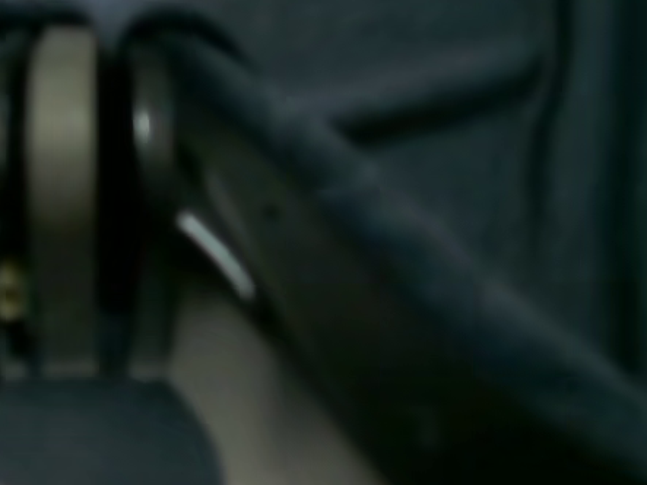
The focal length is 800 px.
the surface at (298, 450) camera depth: 2.8 in
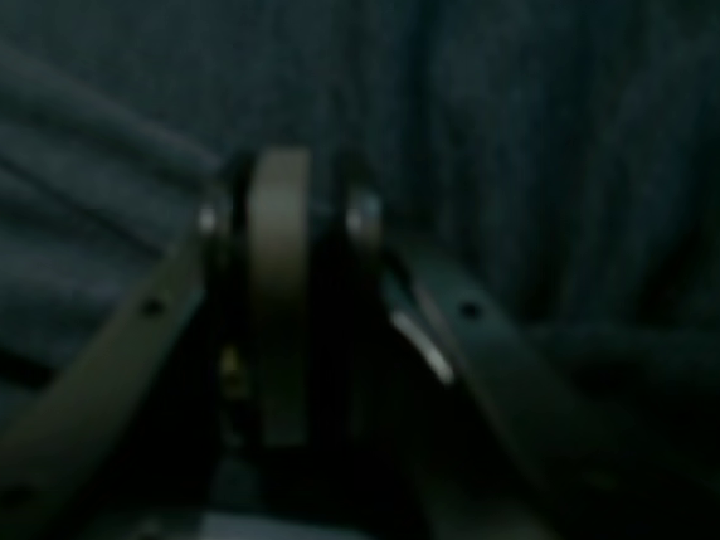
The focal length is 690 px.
the surface at (358, 252) camera depth: 3.7 in
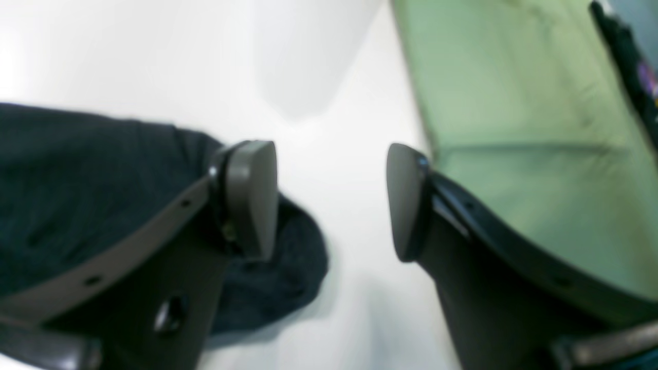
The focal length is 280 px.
the surface at (128, 78) camera depth: 7.4 in
